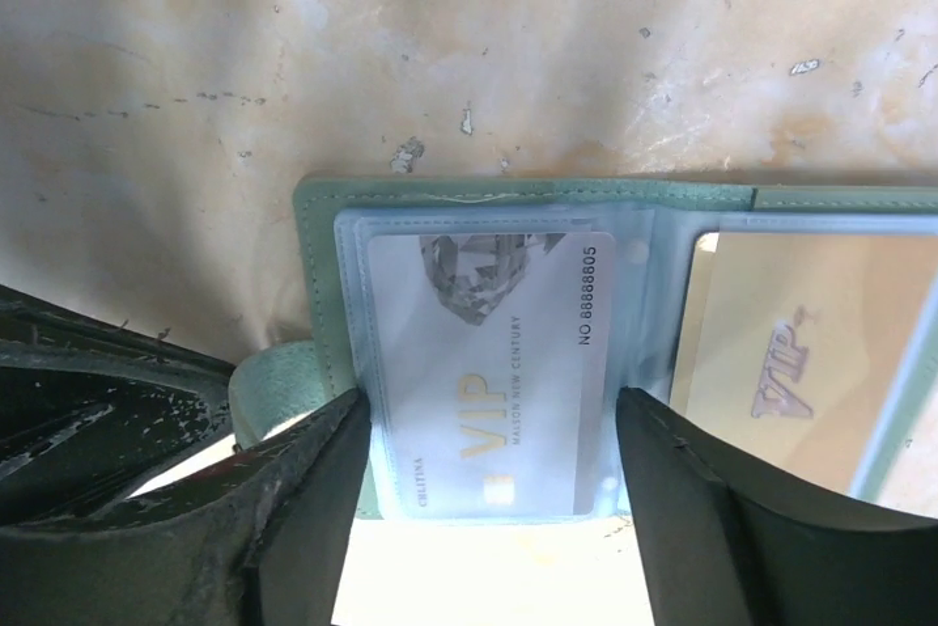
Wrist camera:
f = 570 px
Input: Is the whitish VIP card at column 488, row 300 small enough across to fit a 14 centimeters opening? Answer yes or no.
Output: Yes.
Input: Depth reading at the whitish VIP card at column 488, row 300 in cm?
Output: 13.1
